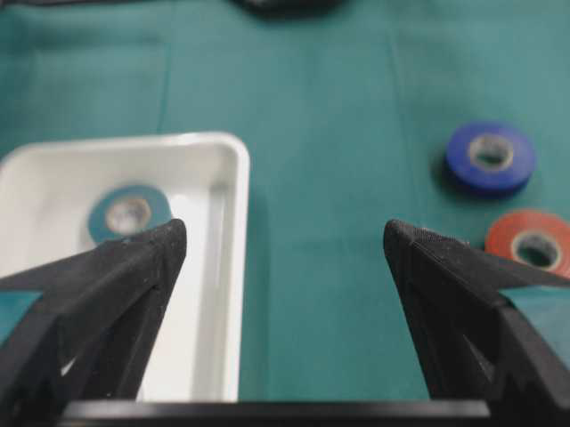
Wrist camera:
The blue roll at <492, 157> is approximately 7.5cm in width.
